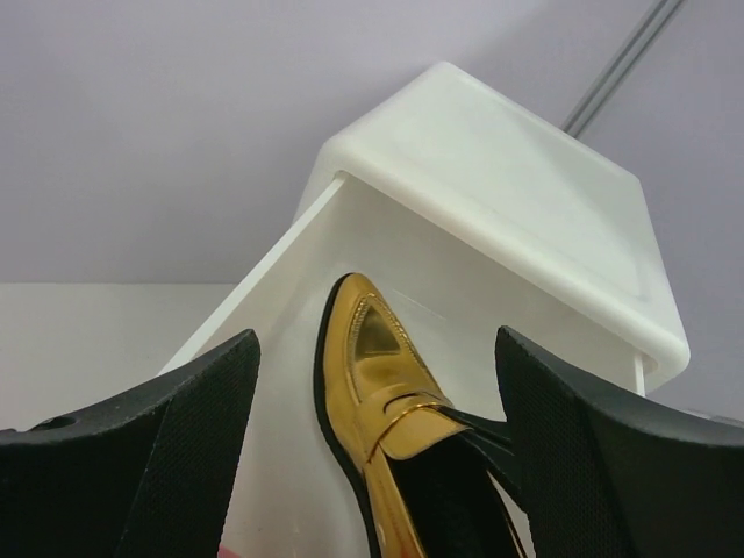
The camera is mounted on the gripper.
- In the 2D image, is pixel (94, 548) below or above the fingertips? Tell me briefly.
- Pixel (94, 548) appears below the fingertips in the 2D image.
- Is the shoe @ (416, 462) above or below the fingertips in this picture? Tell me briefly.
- In the picture, the shoe @ (416, 462) is below the fingertips.
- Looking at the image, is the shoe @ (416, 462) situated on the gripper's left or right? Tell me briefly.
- The answer is right.
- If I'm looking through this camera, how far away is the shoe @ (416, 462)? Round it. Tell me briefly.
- Approximately 27 cm.
